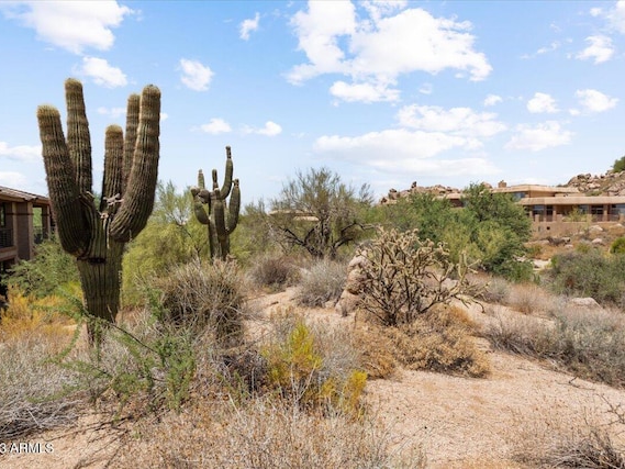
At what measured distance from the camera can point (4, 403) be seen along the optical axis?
460 centimetres

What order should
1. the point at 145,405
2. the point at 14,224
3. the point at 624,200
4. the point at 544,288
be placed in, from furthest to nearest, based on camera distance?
1. the point at 624,200
2. the point at 14,224
3. the point at 544,288
4. the point at 145,405

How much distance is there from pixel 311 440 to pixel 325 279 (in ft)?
31.1

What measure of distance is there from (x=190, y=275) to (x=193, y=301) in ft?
1.23

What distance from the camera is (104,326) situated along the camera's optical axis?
6467 millimetres

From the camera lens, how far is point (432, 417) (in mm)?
5051

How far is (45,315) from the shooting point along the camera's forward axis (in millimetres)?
10583

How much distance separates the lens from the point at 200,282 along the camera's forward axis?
609 cm

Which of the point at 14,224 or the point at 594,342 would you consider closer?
the point at 594,342

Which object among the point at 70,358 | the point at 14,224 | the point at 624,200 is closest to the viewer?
the point at 70,358

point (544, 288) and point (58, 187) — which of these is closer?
point (58, 187)

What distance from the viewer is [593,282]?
13.8m

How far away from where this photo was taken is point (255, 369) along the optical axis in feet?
17.4

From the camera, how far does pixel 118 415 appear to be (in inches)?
173

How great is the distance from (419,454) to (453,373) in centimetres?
363

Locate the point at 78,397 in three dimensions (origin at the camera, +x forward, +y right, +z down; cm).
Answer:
(496, -262, 182)

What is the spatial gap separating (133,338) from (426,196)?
21529mm

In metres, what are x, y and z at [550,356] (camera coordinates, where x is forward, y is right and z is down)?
(7.87, 4.39, 2.25)

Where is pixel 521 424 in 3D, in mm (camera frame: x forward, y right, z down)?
(4775, 2326, 2118)

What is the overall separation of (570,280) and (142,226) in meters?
13.9

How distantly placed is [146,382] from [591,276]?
46.8ft

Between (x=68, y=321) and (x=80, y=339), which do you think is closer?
(x=80, y=339)

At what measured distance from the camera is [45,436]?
14.4 feet
